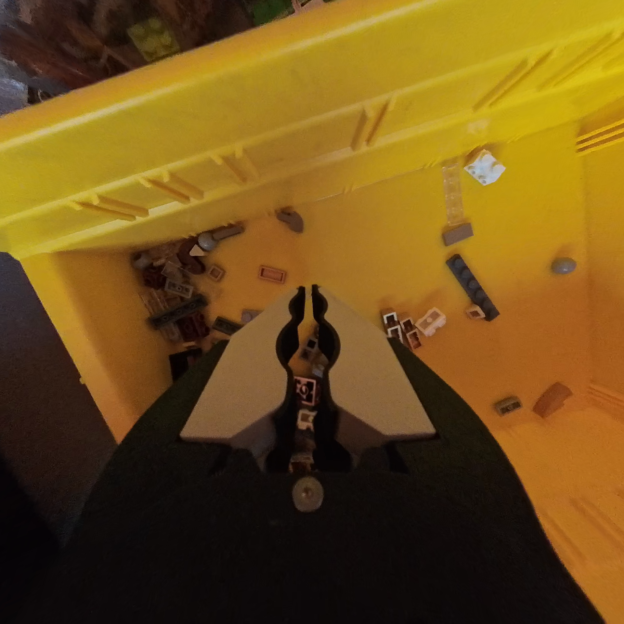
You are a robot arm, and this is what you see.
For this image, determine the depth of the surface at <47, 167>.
Around 6.4 cm

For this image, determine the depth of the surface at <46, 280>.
Around 11.1 cm

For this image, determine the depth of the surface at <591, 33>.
Around 7.1 cm

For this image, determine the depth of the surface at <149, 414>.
Around 6.9 cm

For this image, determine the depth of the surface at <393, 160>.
Around 12.3 cm

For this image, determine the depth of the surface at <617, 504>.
Around 13.2 cm

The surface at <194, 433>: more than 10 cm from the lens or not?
Nope

